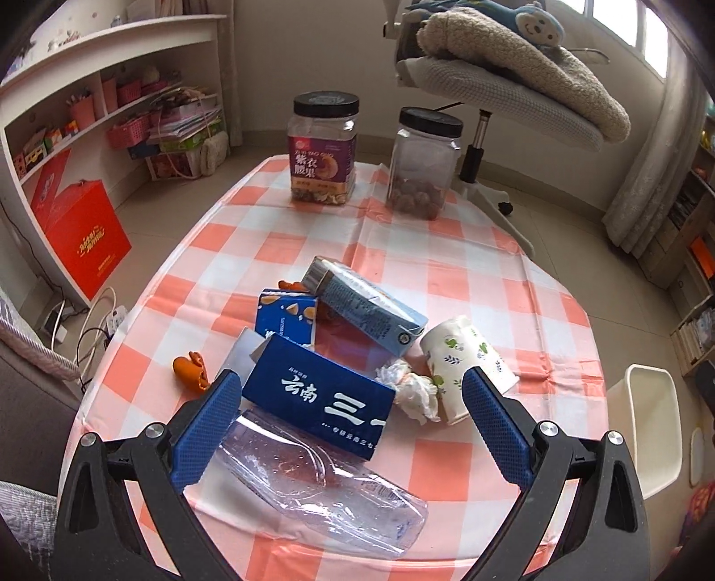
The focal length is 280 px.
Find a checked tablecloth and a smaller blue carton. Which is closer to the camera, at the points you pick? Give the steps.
Checked tablecloth: at (447, 277), depth ≈ 33.9 cm
Smaller blue carton: at (286, 315), depth ≈ 25.0 cm
Depths: 25.0 < 33.9
Closer to the camera: smaller blue carton
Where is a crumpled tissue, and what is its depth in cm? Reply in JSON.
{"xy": [414, 387], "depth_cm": 20.6}
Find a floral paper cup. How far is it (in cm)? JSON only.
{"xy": [467, 358], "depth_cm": 20.6}
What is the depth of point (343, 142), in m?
0.334
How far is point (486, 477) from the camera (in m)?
0.189
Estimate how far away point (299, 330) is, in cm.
24.6
